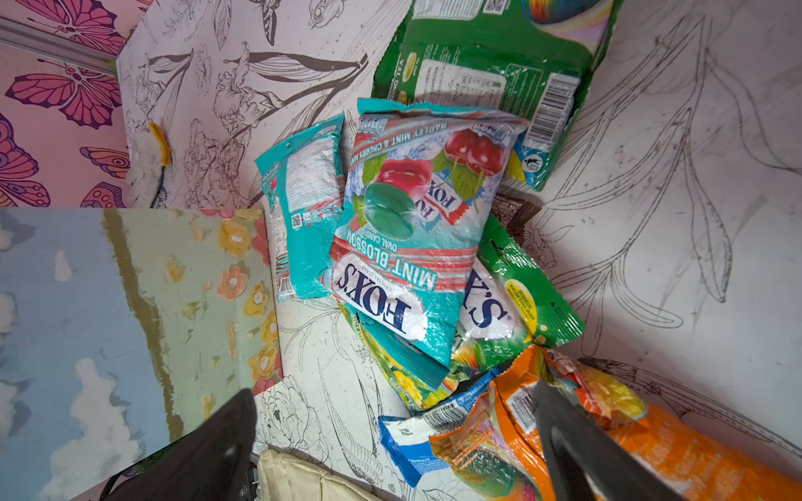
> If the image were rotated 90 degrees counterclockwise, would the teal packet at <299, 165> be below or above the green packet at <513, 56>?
below
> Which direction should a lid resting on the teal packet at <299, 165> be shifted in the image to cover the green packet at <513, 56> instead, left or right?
right
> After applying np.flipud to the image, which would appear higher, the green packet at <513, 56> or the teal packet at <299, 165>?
the teal packet
